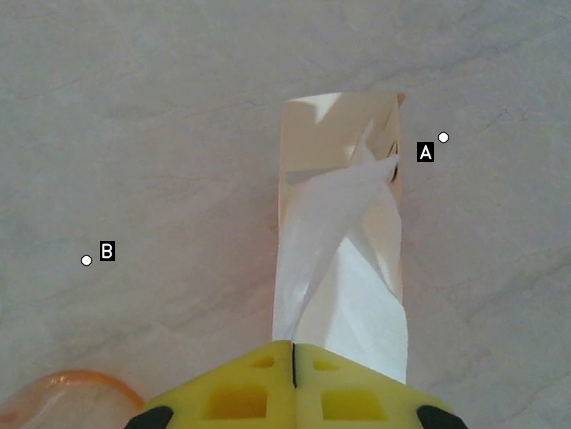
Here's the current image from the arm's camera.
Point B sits 25.8cm from the camera.
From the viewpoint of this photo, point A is 28.3cm away.
